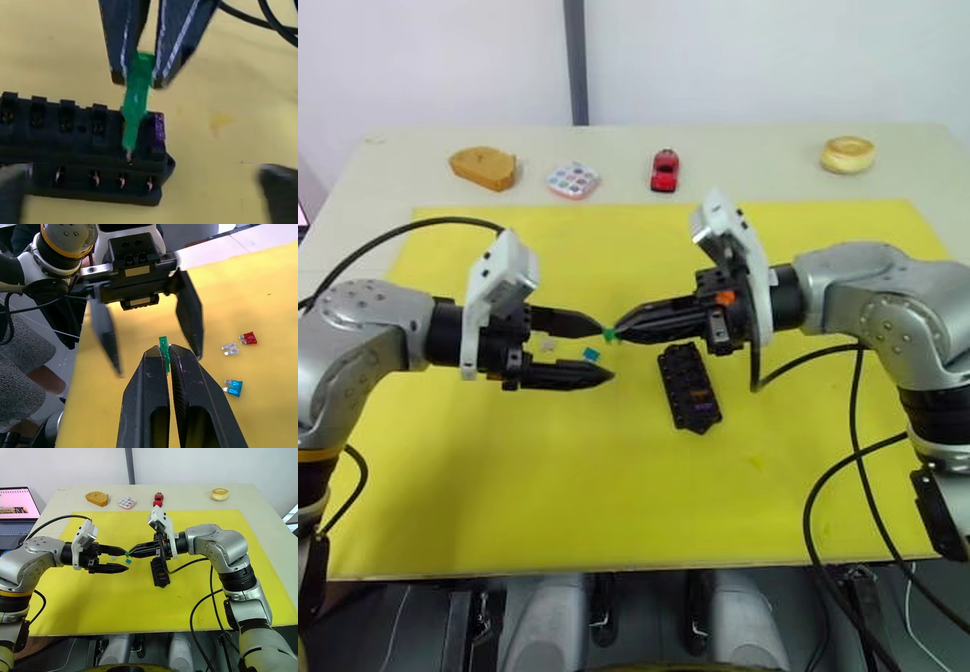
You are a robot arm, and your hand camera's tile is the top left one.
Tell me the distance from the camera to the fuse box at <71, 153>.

0.180 meters

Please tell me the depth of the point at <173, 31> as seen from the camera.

0.095 meters

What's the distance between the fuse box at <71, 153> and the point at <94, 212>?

0.033 meters

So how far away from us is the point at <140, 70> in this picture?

0.102 meters

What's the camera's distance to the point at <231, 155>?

0.243 meters

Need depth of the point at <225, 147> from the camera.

0.246 meters

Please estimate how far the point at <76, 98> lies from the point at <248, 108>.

0.109 meters

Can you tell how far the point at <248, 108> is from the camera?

0.277 meters

